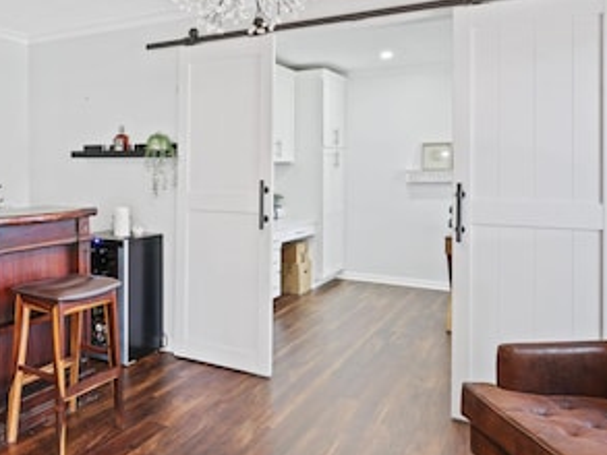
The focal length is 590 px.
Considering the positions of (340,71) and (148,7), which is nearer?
(148,7)

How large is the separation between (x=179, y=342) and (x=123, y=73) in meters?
2.08

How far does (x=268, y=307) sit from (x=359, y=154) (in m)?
3.63

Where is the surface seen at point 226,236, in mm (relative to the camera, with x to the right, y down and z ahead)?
(-545, 58, 3999)

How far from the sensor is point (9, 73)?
4.44 meters

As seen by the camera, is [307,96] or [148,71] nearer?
[148,71]

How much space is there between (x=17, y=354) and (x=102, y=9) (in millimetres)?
2562

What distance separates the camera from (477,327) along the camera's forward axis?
348cm

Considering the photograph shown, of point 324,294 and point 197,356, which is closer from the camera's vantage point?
point 197,356

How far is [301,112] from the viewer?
648 centimetres

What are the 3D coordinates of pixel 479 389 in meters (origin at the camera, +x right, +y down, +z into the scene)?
(0.66, 0.63, 2.63)

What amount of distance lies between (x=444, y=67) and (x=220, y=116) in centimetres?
346

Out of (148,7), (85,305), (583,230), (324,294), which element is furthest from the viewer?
(324,294)

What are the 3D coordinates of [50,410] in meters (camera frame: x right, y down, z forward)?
(-1.35, 0.98, 3.00)

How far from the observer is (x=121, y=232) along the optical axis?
399 centimetres

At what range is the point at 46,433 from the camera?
2858mm

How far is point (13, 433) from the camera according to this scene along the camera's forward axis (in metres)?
2.72

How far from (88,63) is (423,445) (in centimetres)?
350

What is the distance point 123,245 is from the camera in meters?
3.90

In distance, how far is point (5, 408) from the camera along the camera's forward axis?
276 centimetres

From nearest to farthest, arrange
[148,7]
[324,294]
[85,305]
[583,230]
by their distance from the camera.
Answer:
[85,305] → [583,230] → [148,7] → [324,294]

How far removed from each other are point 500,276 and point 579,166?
0.67 m

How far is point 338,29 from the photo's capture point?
146 inches
